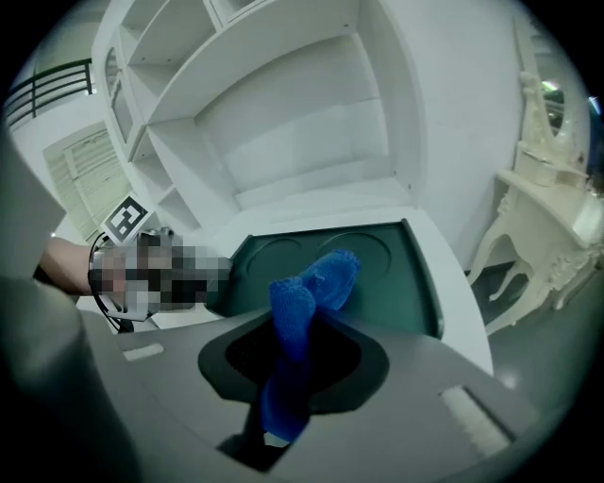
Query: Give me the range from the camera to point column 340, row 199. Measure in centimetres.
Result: It's about 39.7 cm away.
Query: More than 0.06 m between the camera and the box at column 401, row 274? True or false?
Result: true
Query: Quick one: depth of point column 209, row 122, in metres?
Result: Maybe 0.460 m.
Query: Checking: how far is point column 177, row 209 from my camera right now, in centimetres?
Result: Its depth is about 60.2 cm.
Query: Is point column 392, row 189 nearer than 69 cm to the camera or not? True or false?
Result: true
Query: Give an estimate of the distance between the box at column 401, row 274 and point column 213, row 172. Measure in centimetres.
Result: 73.9 cm or so.
